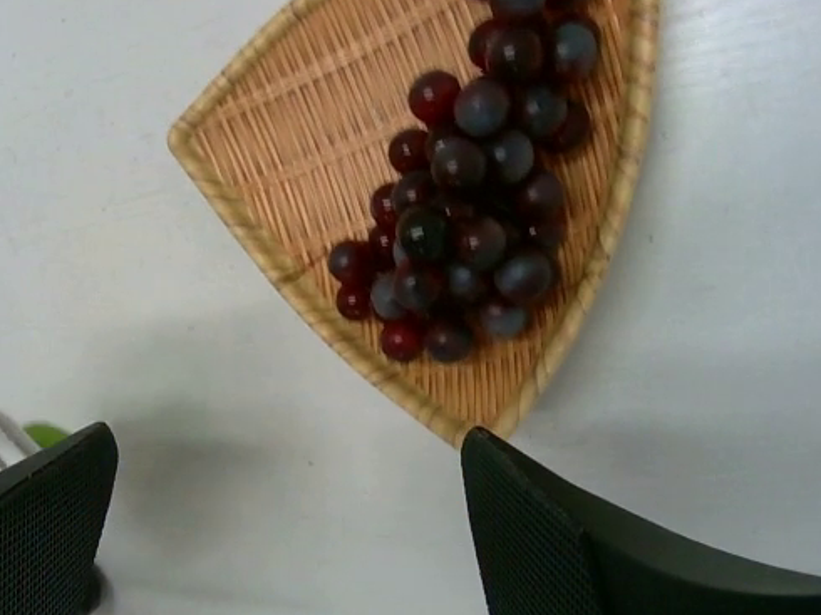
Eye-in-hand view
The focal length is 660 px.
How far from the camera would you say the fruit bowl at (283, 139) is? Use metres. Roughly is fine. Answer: 0.33 metres
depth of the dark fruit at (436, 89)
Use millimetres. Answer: 246 millimetres
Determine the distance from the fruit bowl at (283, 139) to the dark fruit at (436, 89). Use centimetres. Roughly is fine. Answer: 10 centimetres
